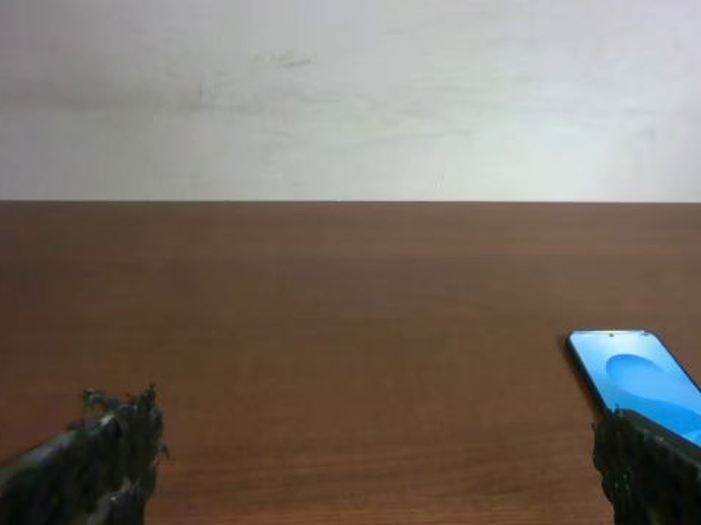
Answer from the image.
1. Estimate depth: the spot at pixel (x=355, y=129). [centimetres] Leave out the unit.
58.5
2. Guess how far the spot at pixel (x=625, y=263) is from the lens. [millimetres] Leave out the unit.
491
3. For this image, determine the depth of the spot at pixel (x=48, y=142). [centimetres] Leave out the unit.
59.4
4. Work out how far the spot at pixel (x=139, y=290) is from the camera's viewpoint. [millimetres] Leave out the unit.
452
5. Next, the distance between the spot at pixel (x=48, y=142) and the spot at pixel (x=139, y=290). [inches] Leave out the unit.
10.9
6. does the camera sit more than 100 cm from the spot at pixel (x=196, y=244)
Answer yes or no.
No
